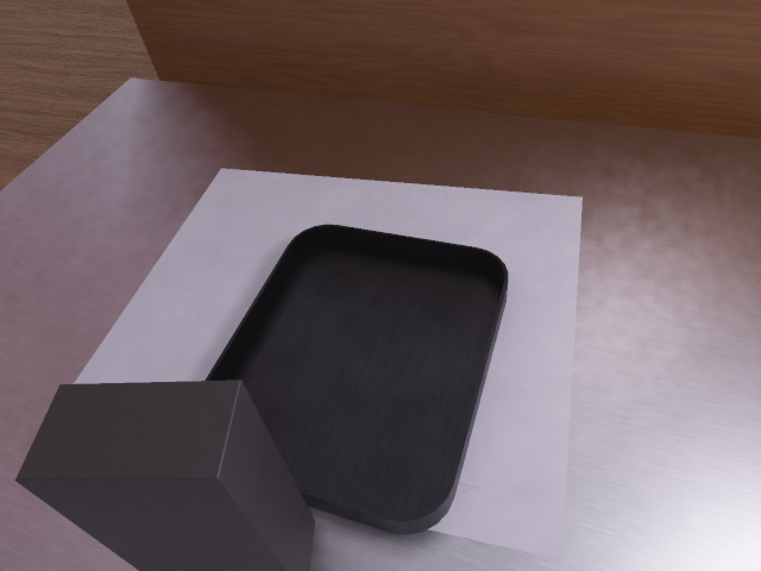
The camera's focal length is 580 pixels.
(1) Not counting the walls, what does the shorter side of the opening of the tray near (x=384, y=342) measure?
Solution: 0.233 meters.
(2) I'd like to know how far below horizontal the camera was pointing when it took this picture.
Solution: 48°.
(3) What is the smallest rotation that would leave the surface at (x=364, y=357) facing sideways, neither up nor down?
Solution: 90°.
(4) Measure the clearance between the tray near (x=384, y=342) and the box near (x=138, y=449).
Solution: 0.009 meters.
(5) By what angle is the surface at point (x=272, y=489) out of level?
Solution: 90°.
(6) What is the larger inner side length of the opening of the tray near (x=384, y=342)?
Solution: 0.284 meters.
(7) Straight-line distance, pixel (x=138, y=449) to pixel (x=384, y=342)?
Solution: 0.308 meters.
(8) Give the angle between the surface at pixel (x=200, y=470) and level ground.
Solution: 0°.
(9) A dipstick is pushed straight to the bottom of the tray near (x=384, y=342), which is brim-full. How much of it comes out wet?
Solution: 0.025 meters.
